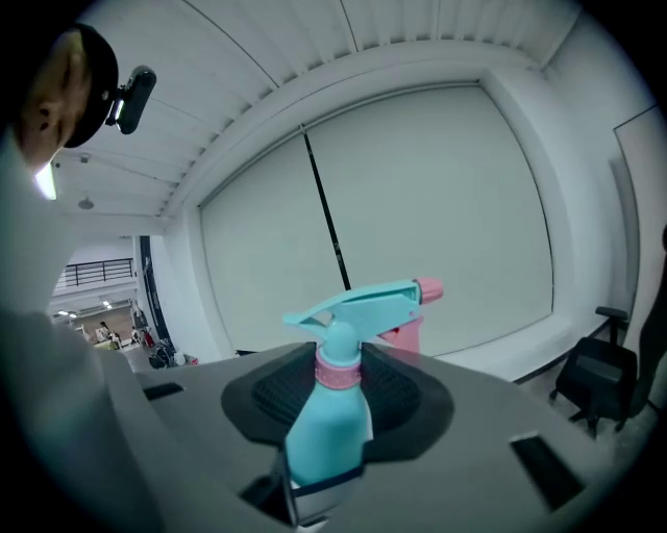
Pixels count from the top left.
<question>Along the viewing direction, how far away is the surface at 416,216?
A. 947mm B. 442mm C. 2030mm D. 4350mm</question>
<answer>A.</answer>
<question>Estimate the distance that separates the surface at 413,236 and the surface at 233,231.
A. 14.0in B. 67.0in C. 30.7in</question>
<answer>B.</answer>
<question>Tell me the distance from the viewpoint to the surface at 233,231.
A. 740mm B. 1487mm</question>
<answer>B.</answer>
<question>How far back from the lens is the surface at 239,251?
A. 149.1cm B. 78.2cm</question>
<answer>A.</answer>
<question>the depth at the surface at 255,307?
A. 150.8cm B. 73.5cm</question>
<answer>A.</answer>
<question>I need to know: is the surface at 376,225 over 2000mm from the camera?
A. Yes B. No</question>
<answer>B.</answer>
